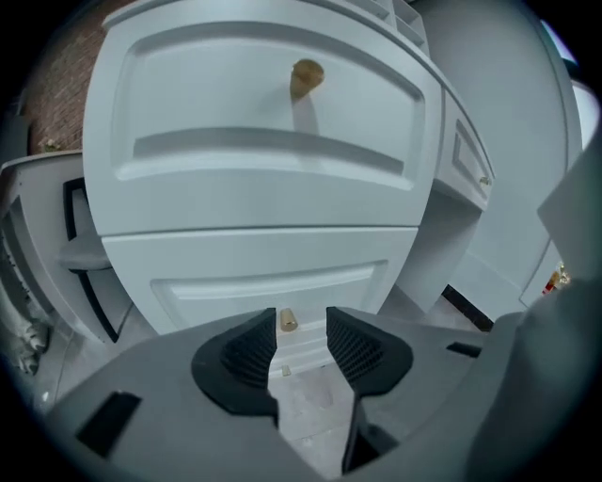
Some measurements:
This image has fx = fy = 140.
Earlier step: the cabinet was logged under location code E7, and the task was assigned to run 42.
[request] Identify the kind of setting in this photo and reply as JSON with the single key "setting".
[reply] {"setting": "indoor room with white cabinetry"}
[request] What's the range from the camera to the surface at (225, 159)?
[reply] Approx. 8.5 cm.
[request] What's nearer the camera in this picture, the top drawer seen at (254, 121) or the surface at (294, 244)?
[reply] The top drawer seen at (254, 121).
[request] Depth reading at the surface at (406, 175)?
[reply] Approx. 13.3 cm.
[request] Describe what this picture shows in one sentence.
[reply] A fisheye view from a gripper with two dark ridged fingers, facing white panelled drawers with brass-coloured knobs, with a chair off to the left and a brick wall at the upper left.
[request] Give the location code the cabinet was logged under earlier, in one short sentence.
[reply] The cabinet was logged under location code E7.
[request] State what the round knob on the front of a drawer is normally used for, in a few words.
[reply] Pulling the drawer open
[request] Please determine how far apart the surface at (182, 312) and the top drawer seen at (254, 121) are.
[reply] Approx. 21.1 cm.
